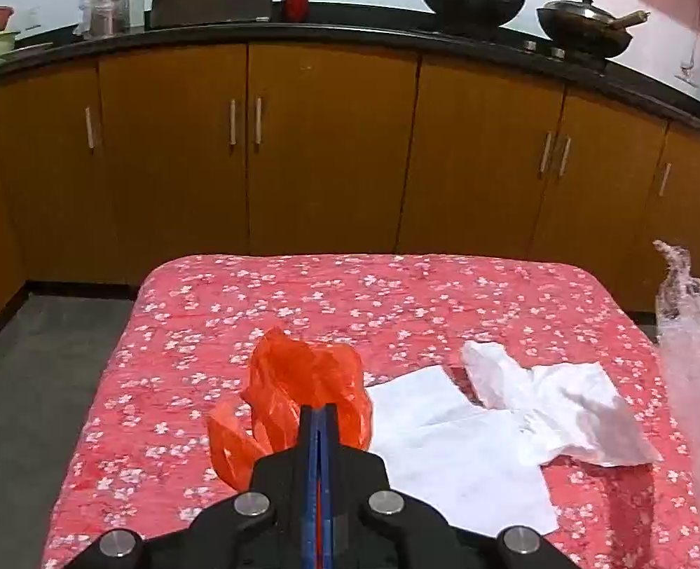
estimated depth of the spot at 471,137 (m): 0.961
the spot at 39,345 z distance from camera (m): 0.989
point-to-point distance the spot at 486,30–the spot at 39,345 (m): 1.562
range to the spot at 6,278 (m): 0.994
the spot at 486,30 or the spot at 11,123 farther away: spot at 486,30
